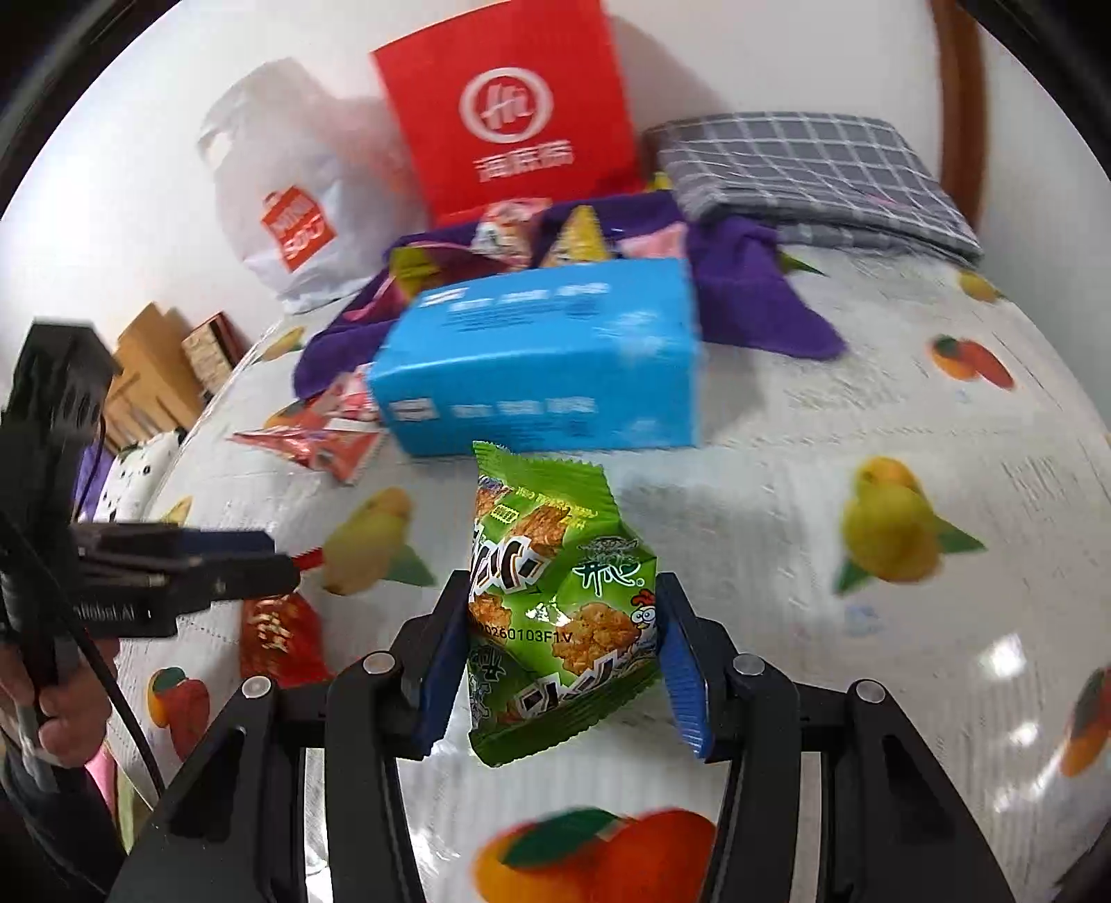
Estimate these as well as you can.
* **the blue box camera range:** 16.4 cm
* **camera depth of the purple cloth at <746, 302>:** 21.5 cm
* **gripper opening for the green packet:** 4.4 cm
